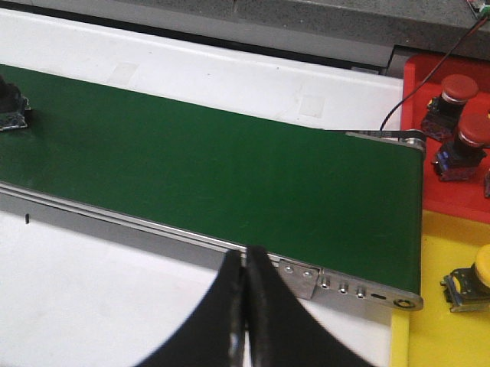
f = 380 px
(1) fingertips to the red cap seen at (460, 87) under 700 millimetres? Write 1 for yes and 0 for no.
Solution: 1
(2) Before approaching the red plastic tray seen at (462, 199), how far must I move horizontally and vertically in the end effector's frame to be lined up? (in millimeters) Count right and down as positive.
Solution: (235, 100)
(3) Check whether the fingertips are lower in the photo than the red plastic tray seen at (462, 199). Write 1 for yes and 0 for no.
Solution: 1
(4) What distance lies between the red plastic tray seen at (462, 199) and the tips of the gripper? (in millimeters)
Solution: 382
